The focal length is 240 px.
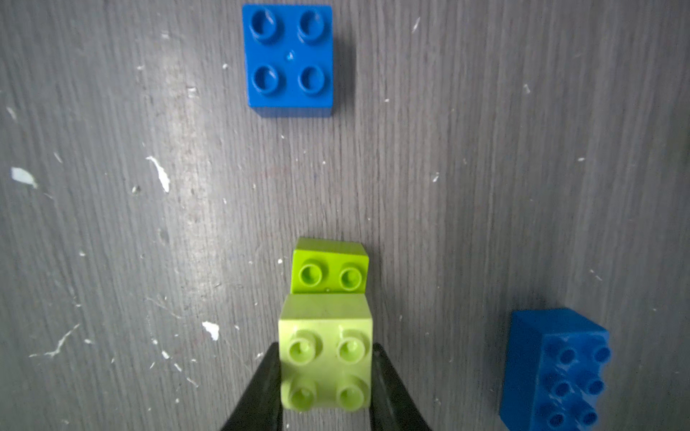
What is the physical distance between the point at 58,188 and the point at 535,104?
22.0 cm

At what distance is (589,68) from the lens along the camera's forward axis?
0.352 feet

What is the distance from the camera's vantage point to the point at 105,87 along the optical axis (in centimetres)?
10.3

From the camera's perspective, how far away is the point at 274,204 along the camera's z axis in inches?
4.48

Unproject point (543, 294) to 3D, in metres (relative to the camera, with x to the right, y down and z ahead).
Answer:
(0.110, 0.038, 0.126)

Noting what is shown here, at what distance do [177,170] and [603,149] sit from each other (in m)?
0.20

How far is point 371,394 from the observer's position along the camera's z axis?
0.09m

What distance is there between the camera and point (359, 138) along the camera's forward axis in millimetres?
110

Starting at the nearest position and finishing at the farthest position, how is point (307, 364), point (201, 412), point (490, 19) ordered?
point (307, 364), point (490, 19), point (201, 412)

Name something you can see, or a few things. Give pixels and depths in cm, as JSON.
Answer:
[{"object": "lime green brick", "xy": [327, 268], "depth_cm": 9.7}, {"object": "small blue brick", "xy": [290, 56], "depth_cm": 8.6}, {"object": "pale yellow brick", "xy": [324, 316], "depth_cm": 8.1}]

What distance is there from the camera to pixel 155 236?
115mm

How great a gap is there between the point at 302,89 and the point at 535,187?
116 millimetres

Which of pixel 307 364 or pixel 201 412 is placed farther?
pixel 201 412

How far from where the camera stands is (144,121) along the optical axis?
0.11 m

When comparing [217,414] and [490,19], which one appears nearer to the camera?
[490,19]

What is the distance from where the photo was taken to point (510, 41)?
0.343 ft

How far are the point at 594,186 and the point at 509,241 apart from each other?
0.05 metres

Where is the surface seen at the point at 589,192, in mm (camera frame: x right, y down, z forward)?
(124, -11, 117)
